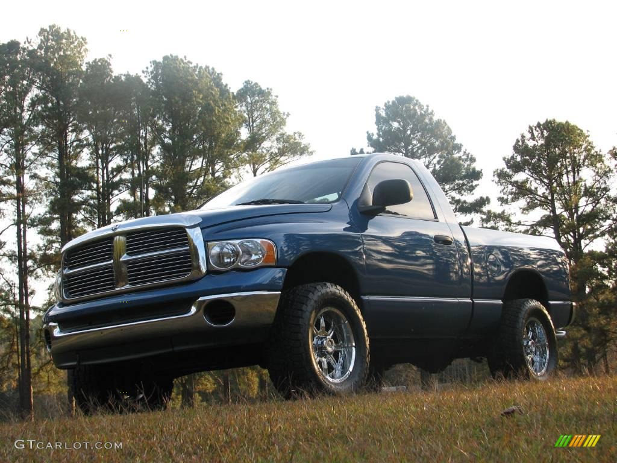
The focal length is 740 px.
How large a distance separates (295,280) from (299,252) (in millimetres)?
394

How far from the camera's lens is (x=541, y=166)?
38.2m

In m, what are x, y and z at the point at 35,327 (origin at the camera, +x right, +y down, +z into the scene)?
(-12.55, 4.41, 34.12)

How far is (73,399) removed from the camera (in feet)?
19.1

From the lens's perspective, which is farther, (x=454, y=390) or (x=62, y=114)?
(x=62, y=114)

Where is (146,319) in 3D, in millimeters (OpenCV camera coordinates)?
(-1073, 585, 4926)

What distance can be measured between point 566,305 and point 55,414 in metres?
5.60

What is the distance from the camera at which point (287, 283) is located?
5352mm

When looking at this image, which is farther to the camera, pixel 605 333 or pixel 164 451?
pixel 605 333

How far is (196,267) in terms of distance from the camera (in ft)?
16.0

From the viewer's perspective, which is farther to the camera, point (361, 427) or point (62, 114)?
point (62, 114)

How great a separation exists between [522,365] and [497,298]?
0.69 meters

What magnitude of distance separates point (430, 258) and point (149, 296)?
100 inches

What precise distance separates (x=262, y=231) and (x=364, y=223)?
1.09 m

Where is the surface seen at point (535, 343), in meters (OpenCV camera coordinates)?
(2.38, 1.17, 7.76)

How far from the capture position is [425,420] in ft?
11.4

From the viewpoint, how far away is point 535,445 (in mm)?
2650

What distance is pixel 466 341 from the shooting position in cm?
722

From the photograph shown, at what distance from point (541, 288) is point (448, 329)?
191 cm

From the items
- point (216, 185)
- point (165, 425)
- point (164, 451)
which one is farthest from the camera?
point (216, 185)

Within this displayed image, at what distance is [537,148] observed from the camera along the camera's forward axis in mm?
38375

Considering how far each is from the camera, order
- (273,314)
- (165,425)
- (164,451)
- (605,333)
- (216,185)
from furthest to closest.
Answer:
(605,333), (216,185), (273,314), (165,425), (164,451)

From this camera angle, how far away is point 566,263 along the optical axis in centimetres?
834
